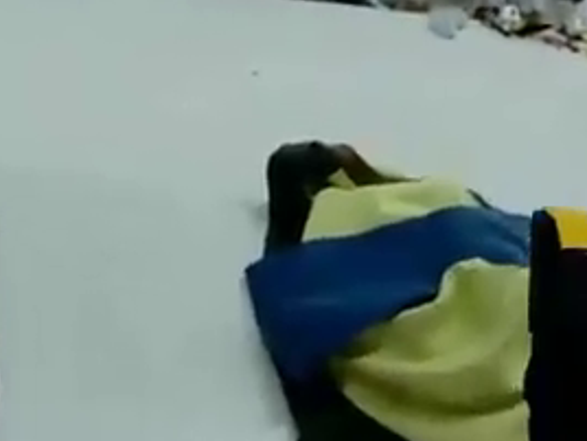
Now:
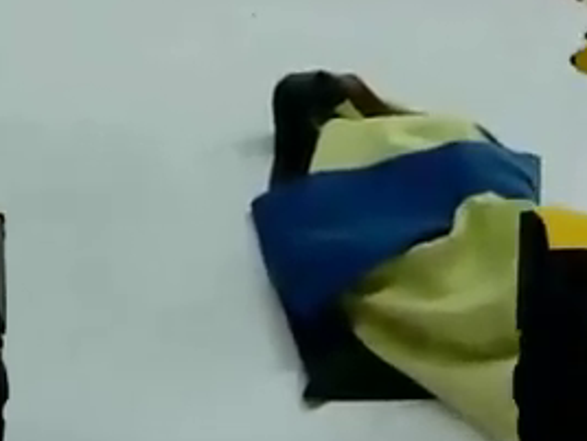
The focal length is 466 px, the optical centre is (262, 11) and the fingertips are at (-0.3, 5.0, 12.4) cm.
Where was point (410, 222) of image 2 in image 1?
[399, 287]
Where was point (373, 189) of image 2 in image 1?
[364, 256]
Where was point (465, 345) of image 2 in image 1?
[451, 402]
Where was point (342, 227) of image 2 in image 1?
[333, 292]
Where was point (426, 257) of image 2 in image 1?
[412, 322]
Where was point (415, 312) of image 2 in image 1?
[401, 373]
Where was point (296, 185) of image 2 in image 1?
[289, 252]
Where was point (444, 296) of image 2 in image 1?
[430, 358]
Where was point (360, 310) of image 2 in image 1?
[348, 372]
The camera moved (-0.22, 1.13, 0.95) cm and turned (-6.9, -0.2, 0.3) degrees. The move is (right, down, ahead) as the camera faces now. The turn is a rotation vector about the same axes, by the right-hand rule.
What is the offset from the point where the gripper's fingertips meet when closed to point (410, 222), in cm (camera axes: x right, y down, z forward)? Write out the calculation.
In image 1: (399, 287)
Lens distortion: too large to triangulate
Depth by eye ~ 19.8 cm
Right of the camera ~ 7.1 cm
Down from the camera ~ 10.0 cm
Offset = (right, down, depth) - fingertips = (7.1, 10.0, 19.8) - (-0.3, 5.0, 12.4) = (7.4, 5.0, 7.4) cm
If I closed now, would that point be between the fingertips? no
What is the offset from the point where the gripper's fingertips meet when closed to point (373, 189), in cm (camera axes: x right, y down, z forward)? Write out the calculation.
In image 1: (364, 256)
Lens distortion: too large to triangulate
Depth by eye ~ 24.1 cm
Right of the camera ~ 6.2 cm
Down from the camera ~ 9.9 cm
Offset = (right, down, depth) - fingertips = (6.2, 9.9, 24.1) - (-0.3, 5.0, 12.4) = (6.5, 4.9, 11.7) cm
If I closed now, would that point be between the fingertips? no
